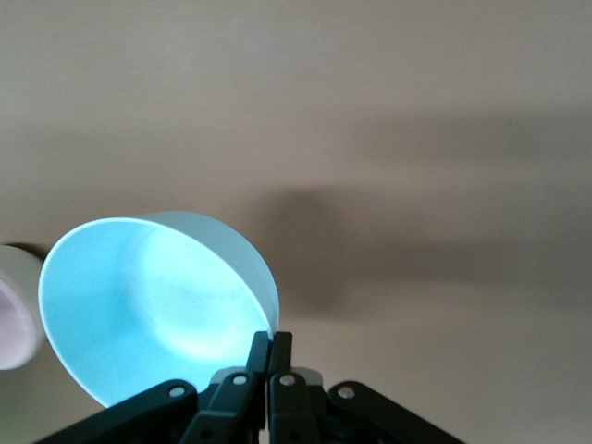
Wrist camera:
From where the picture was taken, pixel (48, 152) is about 30.3 cm away.
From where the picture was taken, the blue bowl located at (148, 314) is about 20.4 cm away.
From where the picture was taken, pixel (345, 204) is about 27.1 cm away.
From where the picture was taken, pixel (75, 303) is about 17.7 cm away.
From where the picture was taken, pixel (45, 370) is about 40.0 cm away.
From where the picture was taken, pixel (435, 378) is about 31.2 cm away.
